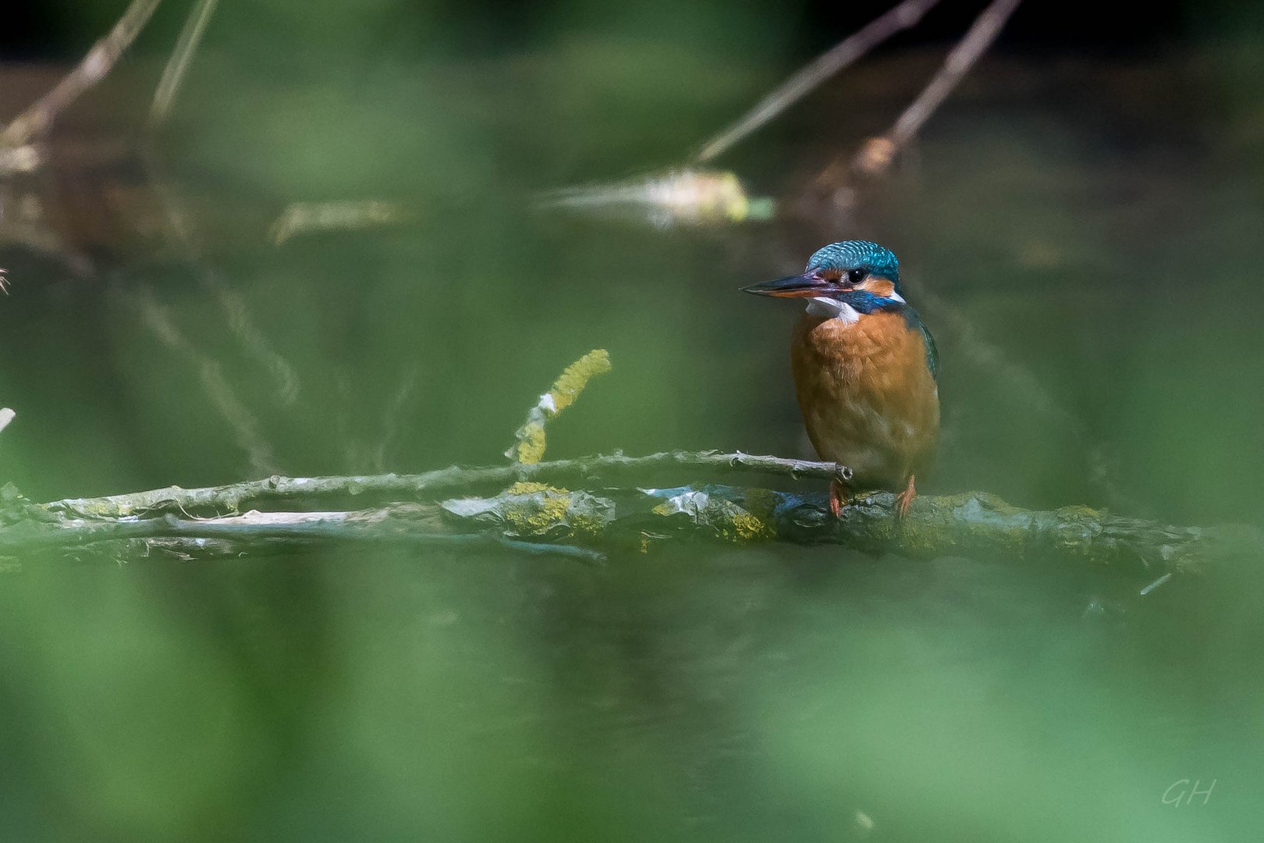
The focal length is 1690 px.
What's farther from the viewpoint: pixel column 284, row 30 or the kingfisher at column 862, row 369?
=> Farther: the kingfisher at column 862, row 369
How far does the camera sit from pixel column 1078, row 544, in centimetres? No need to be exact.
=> I'd estimate 63cm.
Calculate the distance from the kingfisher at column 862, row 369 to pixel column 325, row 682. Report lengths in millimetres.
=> Estimated: 416mm.
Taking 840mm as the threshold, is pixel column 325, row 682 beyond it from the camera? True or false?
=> false
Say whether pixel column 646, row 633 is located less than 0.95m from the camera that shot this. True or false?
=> true
